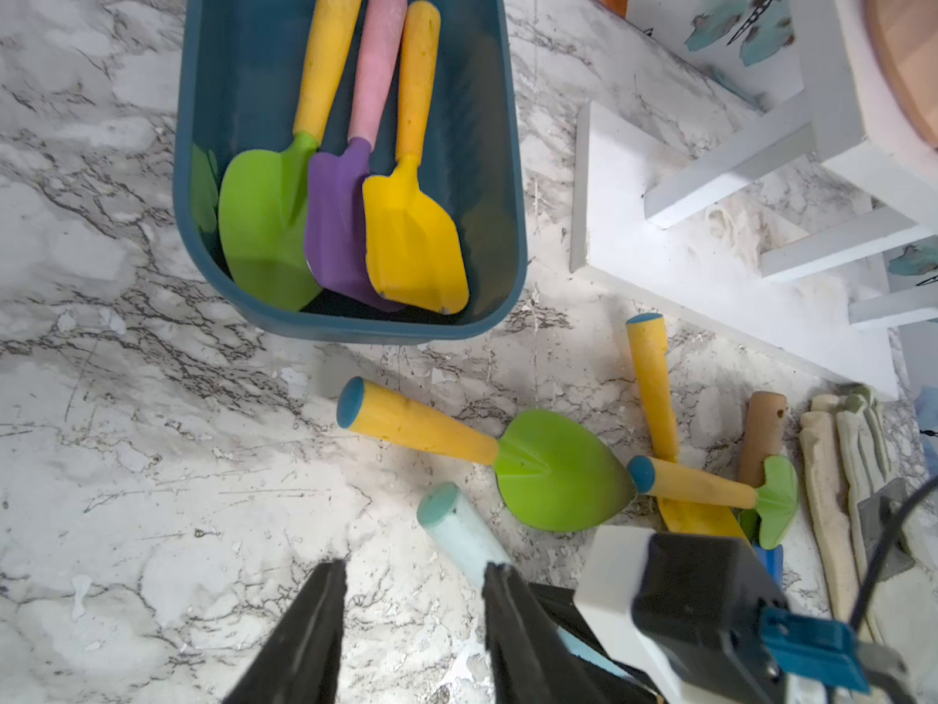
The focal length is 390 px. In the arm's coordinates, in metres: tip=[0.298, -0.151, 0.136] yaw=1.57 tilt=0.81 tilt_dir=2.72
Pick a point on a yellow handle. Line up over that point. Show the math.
Yellow handle: pixel (426, 427)
Going straight down, the gripper lands at: (318, 520)
Error right in the image ≈ 0.050 m
Error up in the image ≈ 0.045 m
Image right, in the arm's axes = (cos(yaw), sin(yaw)) = (cos(1.57), sin(1.57)) = (0.001, 1.000)
Image up, in the arm's axes = (-sin(yaw), cos(yaw)) = (-1.000, 0.001)
Move = error right × image right + error up × image up = 0.050 × (0.001, 1.000) + 0.045 × (-1.000, 0.001) = (-0.045, 0.050) m
Goal = tip + move = (0.298, -0.151) + (-0.045, 0.050) = (0.253, -0.101) m
Distance to move = √((-0.045)² + 0.050²) = 0.067 m
Lined up before moving (within 0.02 m)? 0.067 ≥ 0.02, so no
